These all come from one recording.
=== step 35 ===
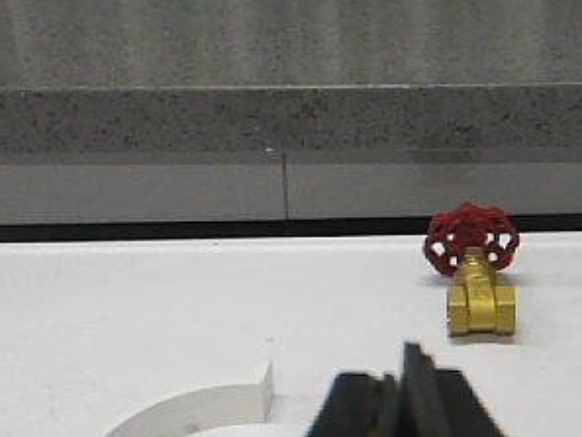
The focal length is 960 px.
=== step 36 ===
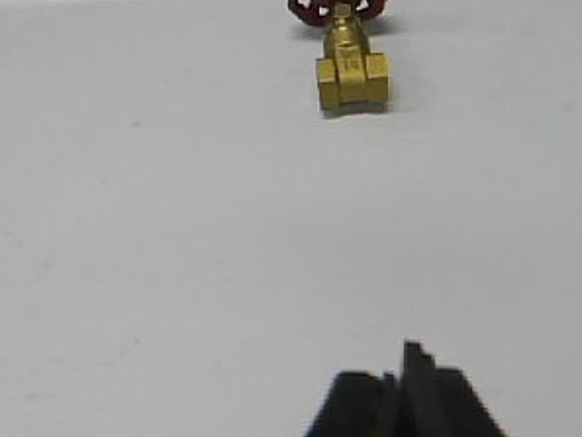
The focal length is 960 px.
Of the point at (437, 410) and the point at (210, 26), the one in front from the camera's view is the point at (437, 410).
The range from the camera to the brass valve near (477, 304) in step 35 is 0.468 m.
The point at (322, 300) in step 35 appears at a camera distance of 0.521 m.
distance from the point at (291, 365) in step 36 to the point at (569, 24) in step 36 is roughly 0.246 m
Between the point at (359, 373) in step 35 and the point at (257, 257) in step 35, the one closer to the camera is the point at (359, 373) in step 35.
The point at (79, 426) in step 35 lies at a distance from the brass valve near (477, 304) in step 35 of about 0.193 m.
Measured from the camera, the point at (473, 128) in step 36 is 0.458 m away.
